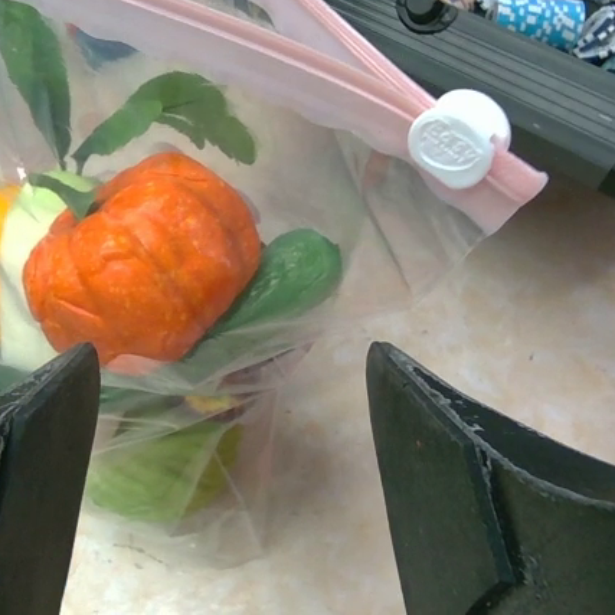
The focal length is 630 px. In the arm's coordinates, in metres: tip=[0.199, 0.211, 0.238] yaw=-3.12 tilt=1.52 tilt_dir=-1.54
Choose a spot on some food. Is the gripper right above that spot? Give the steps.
Food: pixel (140, 270)
Spot straight below the gripper: (241, 572)
Gap right in the picture ≈ -0.028 m
Gap up in the picture ≈ 0.039 m
Picture right, in the arm's axes = (cos(yaw), sin(yaw)) = (cos(-3.12), sin(-3.12)) = (-1.000, -0.022)
Picture up, in the arm's axes = (-sin(yaw), cos(yaw)) = (0.022, -1.000)
Move = gap right * picture right + gap up * picture up = -0.028 * (-1.000, -0.022) + 0.039 * (0.022, -1.000) = (0.029, -0.038) m
New position = tip + move = (0.199, 0.211) + (0.029, -0.038) = (0.228, 0.173) m
Distance to move = sqrt(0.029^2 + (-0.038)^2) = 0.048 m
Lined up (within 0.02 m)? 0.048 >= 0.02, so no
